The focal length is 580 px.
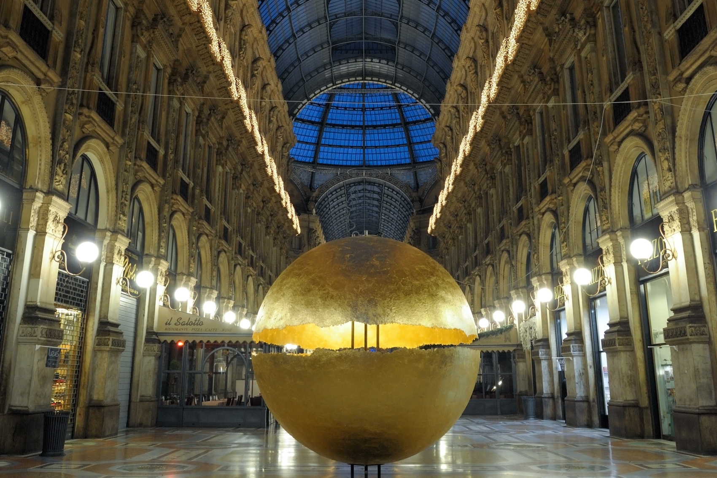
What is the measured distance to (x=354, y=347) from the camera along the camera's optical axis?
7457 millimetres

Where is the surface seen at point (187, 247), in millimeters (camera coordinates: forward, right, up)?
(22125, -6575, -307)

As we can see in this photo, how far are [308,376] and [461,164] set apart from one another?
2991 cm

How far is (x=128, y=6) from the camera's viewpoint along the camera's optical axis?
17.2 metres

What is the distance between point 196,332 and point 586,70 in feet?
49.4

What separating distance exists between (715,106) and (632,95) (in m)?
2.85

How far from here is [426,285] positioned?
5.61 meters

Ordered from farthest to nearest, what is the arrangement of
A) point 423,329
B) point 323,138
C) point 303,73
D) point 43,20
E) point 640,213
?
1. point 323,138
2. point 303,73
3. point 640,213
4. point 43,20
5. point 423,329

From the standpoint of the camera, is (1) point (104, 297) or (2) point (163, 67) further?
(2) point (163, 67)

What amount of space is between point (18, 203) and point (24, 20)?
3.66 m

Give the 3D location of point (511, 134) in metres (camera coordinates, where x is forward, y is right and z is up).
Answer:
(26.72, 7.10, 4.82)

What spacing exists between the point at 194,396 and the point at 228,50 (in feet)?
51.8

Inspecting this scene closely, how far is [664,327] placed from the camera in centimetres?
1393

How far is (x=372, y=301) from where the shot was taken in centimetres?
534

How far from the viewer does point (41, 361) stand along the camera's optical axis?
1184 cm

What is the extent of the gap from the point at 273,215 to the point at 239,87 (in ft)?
58.3

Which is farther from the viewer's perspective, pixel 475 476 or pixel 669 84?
pixel 669 84

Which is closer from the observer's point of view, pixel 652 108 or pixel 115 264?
pixel 652 108

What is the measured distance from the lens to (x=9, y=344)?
1141 cm

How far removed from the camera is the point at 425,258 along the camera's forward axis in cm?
598

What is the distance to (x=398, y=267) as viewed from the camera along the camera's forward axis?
5.63 meters

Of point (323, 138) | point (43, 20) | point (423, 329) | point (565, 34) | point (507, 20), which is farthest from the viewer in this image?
point (323, 138)

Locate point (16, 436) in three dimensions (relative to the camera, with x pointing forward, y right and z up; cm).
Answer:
(1116, -662, -383)
